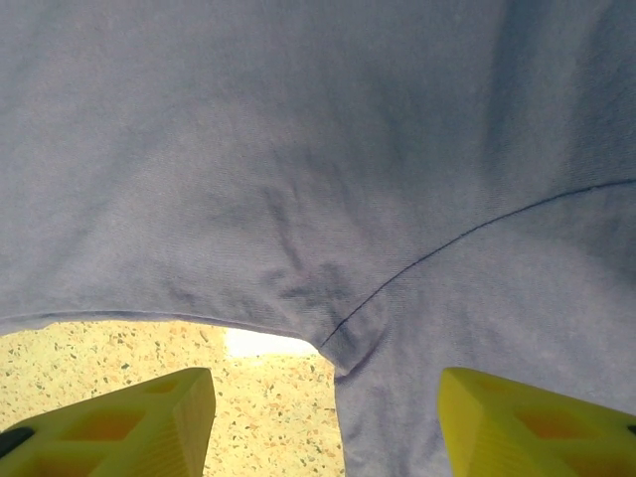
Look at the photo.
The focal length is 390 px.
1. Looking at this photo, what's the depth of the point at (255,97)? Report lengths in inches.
6 inches
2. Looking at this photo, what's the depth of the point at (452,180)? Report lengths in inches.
5 inches
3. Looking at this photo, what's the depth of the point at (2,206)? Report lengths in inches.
8 inches
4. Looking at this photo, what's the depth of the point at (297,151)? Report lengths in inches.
6 inches
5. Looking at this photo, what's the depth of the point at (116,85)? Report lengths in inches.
6 inches
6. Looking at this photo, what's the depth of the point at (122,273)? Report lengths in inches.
7 inches
